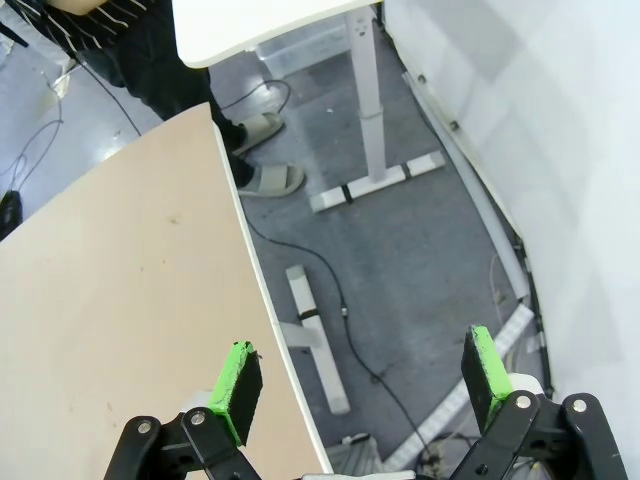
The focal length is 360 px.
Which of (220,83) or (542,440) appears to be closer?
(542,440)

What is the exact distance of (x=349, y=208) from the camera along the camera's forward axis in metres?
1.26

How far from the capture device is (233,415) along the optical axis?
0.10 meters

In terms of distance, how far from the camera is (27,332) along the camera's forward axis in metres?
0.38

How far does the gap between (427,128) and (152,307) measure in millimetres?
1229

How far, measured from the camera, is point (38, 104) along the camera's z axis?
6.088 ft

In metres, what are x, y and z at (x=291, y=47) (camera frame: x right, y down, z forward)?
(-0.125, -0.853, 1.385)

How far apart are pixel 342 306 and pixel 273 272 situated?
0.878ft

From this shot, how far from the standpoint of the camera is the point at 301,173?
4.311 feet

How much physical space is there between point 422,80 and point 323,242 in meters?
0.73

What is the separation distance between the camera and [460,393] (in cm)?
100.8

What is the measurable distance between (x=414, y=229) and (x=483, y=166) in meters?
0.32

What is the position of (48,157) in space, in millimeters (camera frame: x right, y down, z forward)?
(-1627, -536, 1685)

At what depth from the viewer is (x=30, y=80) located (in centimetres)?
197.9

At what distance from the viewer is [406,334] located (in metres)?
1.12

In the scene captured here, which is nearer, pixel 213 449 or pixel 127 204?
pixel 213 449

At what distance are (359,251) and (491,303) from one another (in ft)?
1.58

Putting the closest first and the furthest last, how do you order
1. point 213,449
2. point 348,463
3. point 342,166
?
1. point 213,449
2. point 348,463
3. point 342,166

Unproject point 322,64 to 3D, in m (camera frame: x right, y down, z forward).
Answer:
(0.008, -0.811, 1.471)

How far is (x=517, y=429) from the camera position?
0.07 metres

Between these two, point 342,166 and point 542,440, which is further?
point 342,166

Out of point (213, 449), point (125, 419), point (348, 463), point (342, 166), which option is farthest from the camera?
point (342, 166)

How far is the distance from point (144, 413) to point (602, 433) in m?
0.40
